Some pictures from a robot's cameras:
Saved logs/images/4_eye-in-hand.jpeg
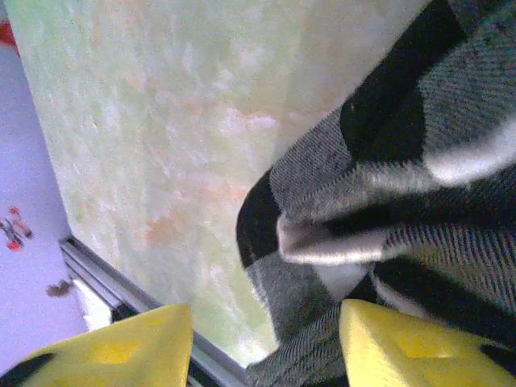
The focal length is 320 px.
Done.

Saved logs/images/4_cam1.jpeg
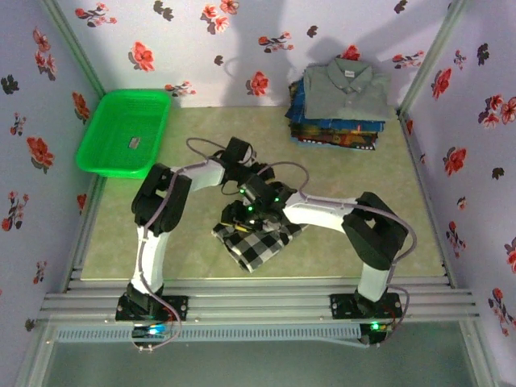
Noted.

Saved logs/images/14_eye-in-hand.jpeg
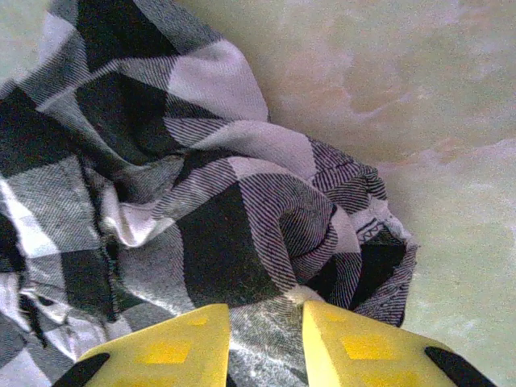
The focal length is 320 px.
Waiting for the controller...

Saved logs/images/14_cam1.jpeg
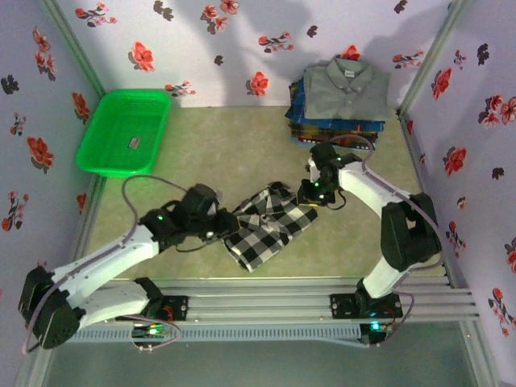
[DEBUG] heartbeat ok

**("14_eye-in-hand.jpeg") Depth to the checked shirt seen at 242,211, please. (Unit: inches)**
3.9 inches

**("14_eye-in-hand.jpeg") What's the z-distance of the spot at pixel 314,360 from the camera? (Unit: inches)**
3.0 inches

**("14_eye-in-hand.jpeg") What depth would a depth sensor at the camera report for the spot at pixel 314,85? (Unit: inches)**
5.2 inches

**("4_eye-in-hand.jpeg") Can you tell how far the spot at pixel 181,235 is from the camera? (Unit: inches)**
9.7 inches

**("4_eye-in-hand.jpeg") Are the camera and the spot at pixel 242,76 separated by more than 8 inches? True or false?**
False

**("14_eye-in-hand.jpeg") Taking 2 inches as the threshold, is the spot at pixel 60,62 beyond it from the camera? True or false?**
True

